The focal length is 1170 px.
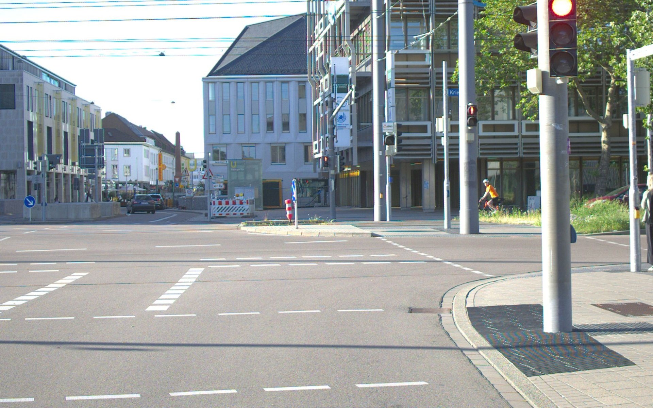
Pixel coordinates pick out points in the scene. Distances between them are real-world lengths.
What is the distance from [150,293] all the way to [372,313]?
12.8 feet

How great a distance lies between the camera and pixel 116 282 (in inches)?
698

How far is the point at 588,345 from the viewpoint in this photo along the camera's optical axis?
417 inches

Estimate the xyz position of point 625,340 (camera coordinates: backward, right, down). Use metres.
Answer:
(-10.79, 2.79, 1.29)

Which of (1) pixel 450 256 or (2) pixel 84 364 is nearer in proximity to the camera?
(2) pixel 84 364

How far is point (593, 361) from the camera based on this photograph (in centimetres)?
956

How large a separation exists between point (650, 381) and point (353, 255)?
15002 mm

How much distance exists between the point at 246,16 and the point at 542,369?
29.0 m

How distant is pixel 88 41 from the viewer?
33699mm

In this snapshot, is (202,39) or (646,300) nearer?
(646,300)

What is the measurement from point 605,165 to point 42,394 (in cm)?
6569

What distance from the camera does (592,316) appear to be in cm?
1289

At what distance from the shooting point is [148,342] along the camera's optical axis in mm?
10967

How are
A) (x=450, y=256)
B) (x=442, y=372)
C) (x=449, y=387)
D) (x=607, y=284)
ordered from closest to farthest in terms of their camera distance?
(x=449, y=387)
(x=442, y=372)
(x=607, y=284)
(x=450, y=256)

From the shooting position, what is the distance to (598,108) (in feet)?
204

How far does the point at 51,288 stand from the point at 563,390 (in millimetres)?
9975

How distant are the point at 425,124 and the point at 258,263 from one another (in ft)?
152

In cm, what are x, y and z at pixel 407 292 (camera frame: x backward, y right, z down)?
(-1582, 112, 125)

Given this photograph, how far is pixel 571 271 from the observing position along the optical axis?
19.4 meters

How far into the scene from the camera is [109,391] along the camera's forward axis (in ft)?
27.8

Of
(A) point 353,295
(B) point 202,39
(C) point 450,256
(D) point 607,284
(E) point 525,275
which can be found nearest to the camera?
(A) point 353,295

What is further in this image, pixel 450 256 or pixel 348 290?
pixel 450 256

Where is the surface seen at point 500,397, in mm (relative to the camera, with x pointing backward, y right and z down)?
(-8289, 1249, 1396)
